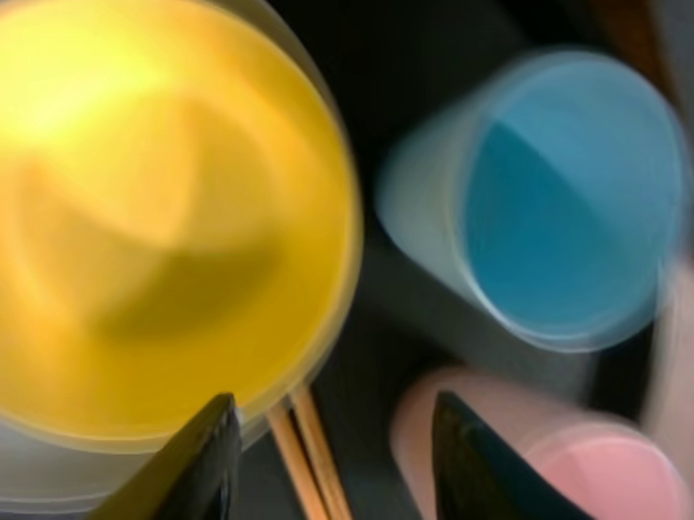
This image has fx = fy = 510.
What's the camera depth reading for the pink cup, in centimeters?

Approximately 14.5 centimetres

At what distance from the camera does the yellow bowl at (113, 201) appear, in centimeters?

Approximately 17.3 centimetres

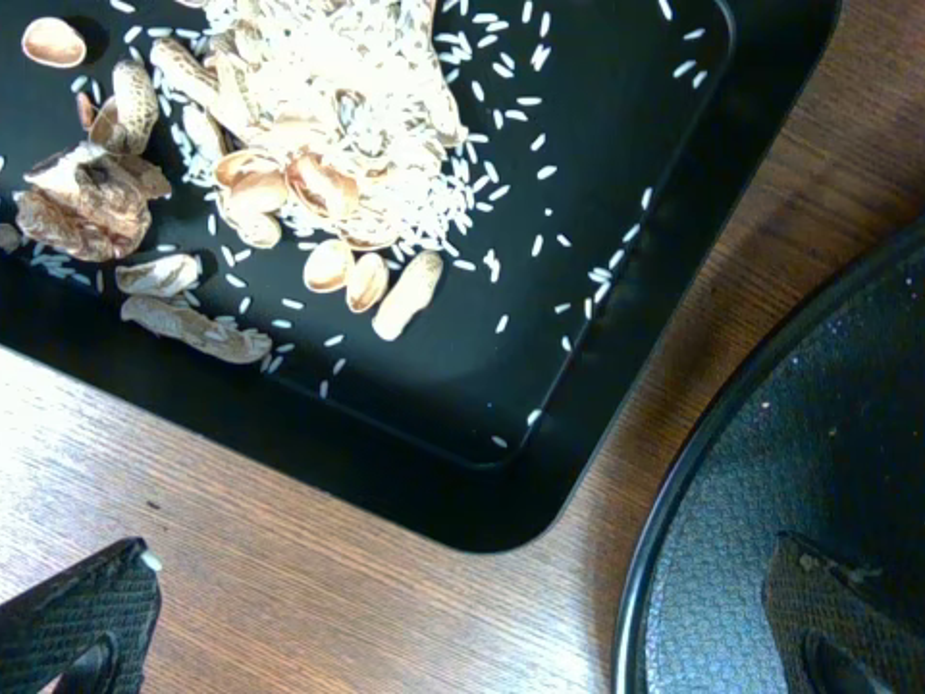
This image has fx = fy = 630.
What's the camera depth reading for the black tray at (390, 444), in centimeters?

Approximately 21.7 centimetres

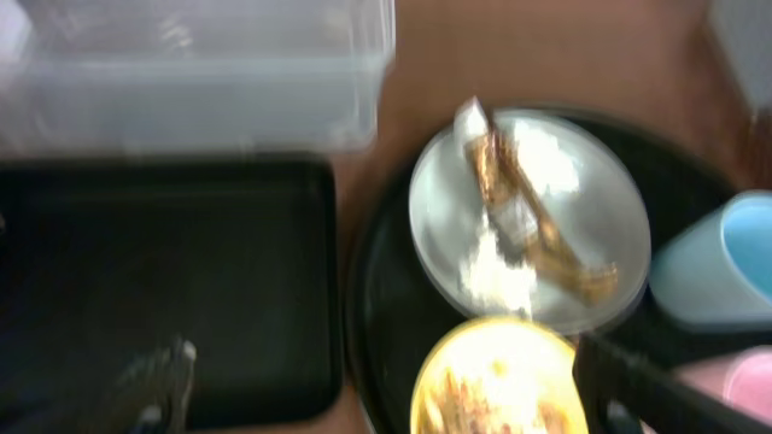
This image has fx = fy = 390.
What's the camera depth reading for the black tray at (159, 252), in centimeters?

Approximately 29.5 centimetres

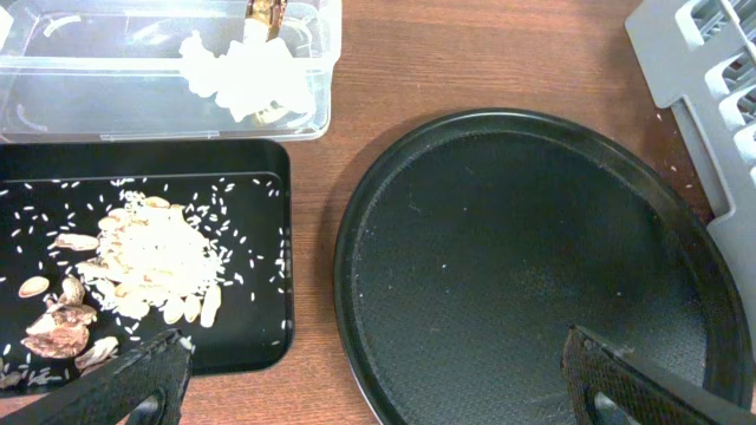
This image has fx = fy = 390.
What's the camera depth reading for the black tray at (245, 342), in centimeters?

Approximately 29.7 centimetres

